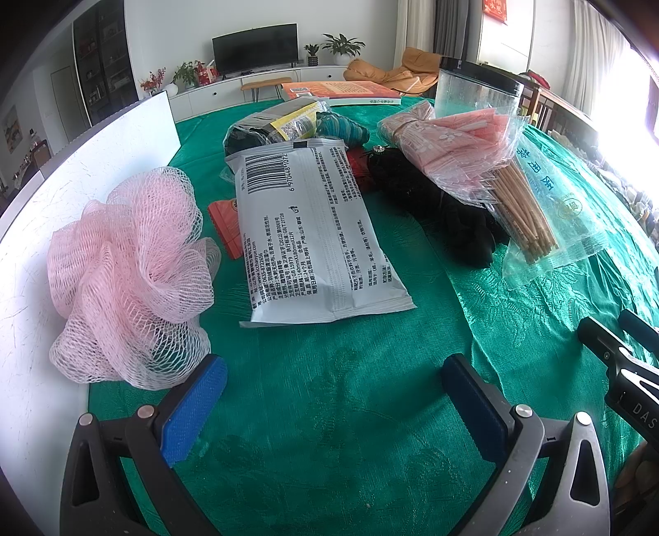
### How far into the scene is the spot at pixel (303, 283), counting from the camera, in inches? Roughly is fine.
5 inches.

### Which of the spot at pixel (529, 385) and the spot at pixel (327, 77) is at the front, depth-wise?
The spot at pixel (529, 385).

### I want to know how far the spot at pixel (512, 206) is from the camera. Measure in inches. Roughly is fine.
5 inches.

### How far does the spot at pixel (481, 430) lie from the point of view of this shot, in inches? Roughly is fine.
3 inches.

